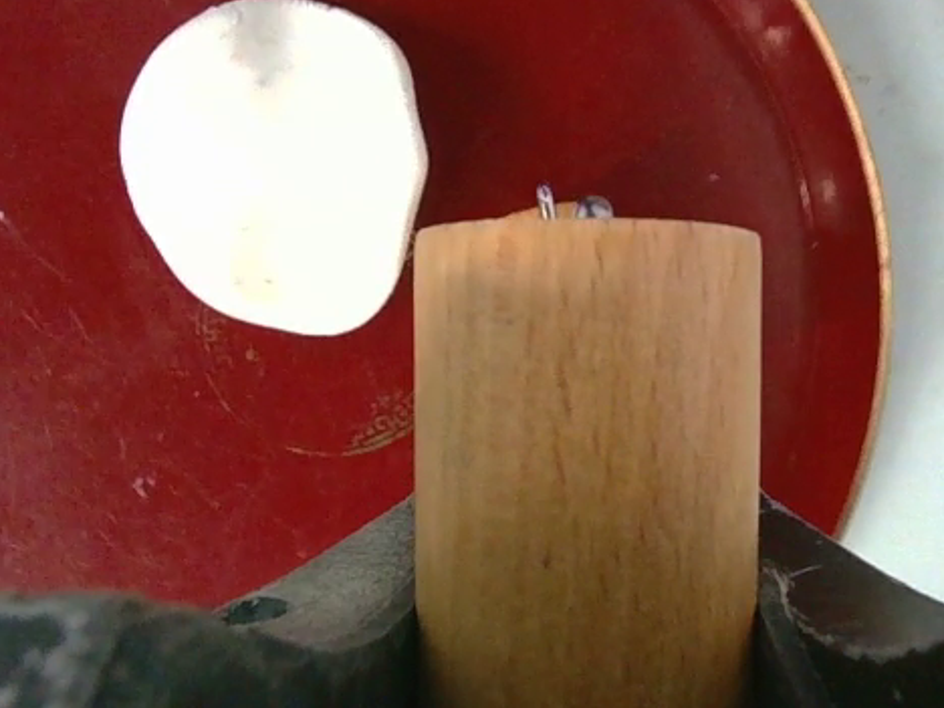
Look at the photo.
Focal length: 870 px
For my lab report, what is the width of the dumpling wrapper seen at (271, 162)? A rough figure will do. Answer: approximately 0.08 meters
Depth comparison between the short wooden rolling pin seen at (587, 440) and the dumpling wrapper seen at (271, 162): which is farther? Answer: the dumpling wrapper
